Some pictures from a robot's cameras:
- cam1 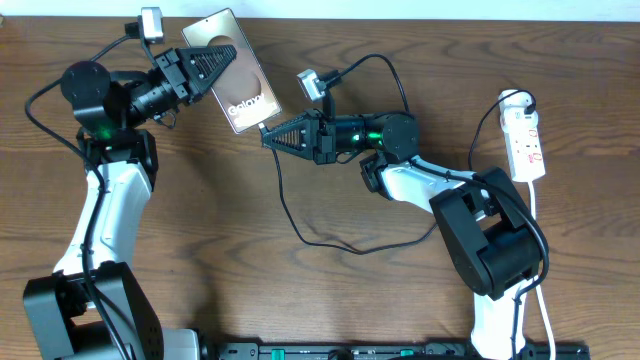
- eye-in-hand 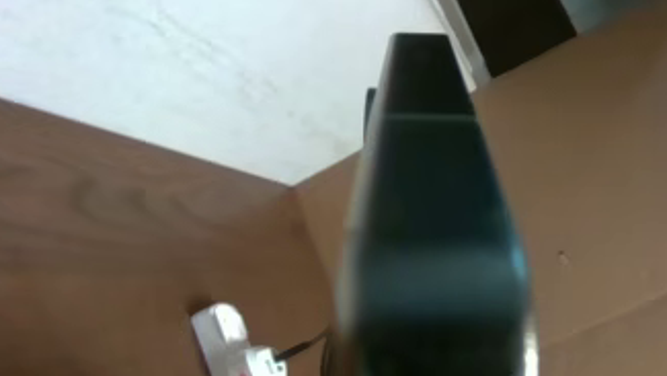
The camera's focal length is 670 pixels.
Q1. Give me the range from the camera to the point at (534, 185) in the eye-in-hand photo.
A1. Around 39.0 in

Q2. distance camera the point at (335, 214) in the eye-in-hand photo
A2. Around 45.0 in

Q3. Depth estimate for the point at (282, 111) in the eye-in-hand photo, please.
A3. Around 33.9 in

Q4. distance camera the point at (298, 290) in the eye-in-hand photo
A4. Around 39.2 in

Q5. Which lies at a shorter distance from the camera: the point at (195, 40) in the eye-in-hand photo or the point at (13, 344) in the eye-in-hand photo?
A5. The point at (13, 344) in the eye-in-hand photo

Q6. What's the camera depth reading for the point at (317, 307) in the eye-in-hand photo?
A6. Around 40.6 in

